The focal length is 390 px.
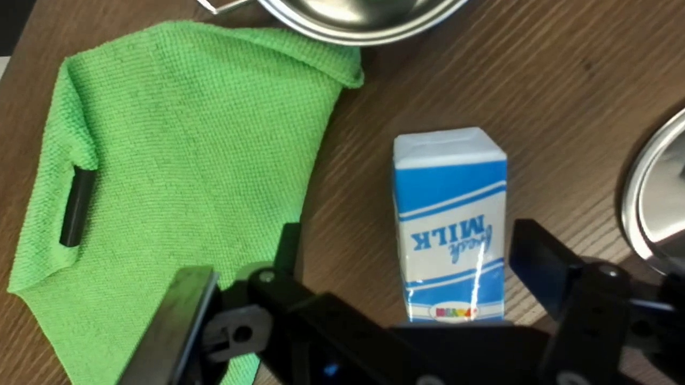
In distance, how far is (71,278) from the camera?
22.8 cm

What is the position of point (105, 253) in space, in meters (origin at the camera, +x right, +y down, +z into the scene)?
(-0.133, 0.033, 0.220)

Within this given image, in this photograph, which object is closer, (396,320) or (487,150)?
(487,150)

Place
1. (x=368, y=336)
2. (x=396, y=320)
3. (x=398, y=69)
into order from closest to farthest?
(x=368, y=336) < (x=398, y=69) < (x=396, y=320)

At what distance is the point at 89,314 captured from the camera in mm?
236

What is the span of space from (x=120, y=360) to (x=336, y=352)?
8.99 inches

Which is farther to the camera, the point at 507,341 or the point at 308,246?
the point at 308,246

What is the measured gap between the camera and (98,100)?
0.610 ft

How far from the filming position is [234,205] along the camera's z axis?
193 millimetres

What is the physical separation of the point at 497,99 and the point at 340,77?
0.069 metres

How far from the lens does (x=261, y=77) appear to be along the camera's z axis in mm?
165

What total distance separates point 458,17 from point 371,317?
0.512 ft

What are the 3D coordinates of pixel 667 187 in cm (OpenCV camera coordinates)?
(14.3, -0.3, 17.3)

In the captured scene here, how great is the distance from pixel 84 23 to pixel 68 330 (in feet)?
0.599

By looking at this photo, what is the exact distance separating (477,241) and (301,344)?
0.286ft

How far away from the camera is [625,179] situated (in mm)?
177

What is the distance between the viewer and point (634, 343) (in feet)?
0.376

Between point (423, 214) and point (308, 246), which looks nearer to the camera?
point (423, 214)

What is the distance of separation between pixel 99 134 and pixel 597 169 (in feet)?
0.775

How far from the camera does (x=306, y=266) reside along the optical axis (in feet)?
0.693

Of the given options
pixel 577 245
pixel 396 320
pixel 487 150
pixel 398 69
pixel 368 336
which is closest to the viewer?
pixel 368 336

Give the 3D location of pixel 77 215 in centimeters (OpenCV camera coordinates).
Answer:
(-13.7, 1.1, 20.3)

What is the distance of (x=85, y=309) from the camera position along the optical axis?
23.5cm
